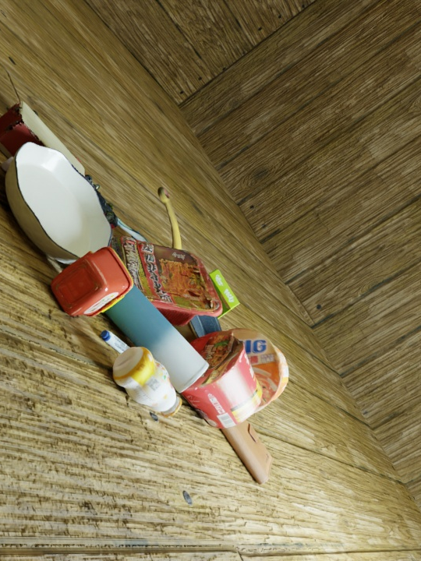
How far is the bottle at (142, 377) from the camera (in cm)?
98.7
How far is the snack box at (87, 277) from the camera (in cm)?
98.6
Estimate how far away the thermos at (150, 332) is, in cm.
108.1
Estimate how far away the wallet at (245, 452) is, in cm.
127.4
